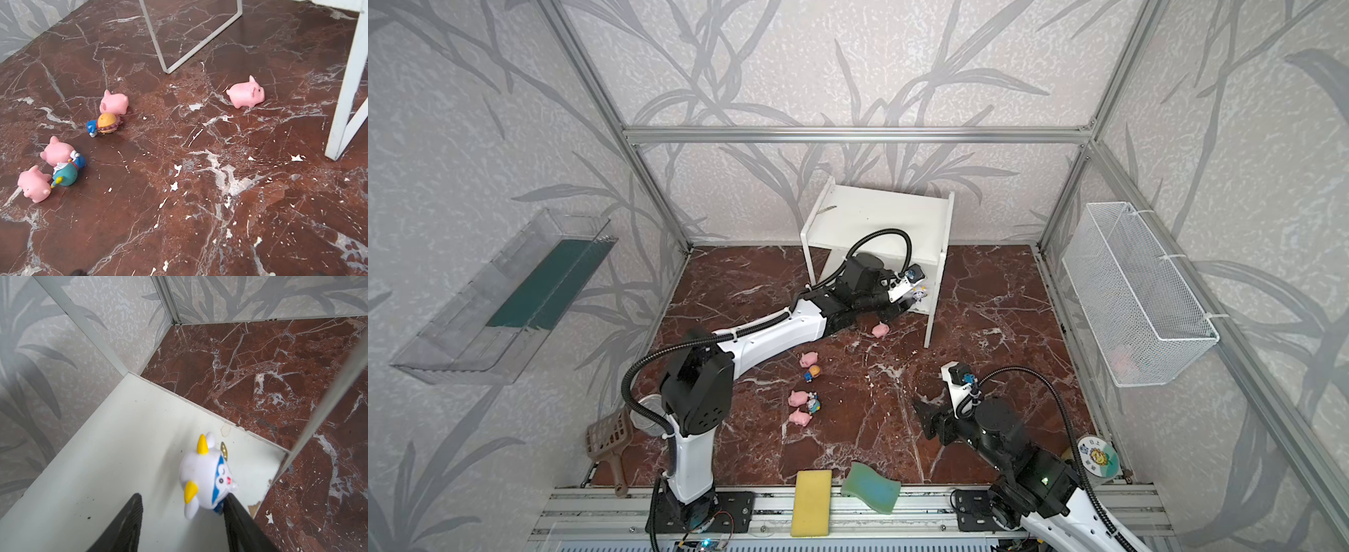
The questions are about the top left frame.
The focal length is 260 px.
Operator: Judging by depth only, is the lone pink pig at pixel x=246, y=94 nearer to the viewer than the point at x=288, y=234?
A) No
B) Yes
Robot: A
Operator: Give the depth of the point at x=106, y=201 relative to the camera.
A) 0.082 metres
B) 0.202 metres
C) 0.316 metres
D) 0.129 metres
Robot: C
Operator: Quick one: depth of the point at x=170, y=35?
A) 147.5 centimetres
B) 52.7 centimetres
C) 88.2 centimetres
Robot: B
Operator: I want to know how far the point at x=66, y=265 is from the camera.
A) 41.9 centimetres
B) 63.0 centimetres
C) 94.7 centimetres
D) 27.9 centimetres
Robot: D
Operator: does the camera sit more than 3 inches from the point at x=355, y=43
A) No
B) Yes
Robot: B
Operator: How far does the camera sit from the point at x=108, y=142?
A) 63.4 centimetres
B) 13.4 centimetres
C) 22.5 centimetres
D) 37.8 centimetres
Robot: D
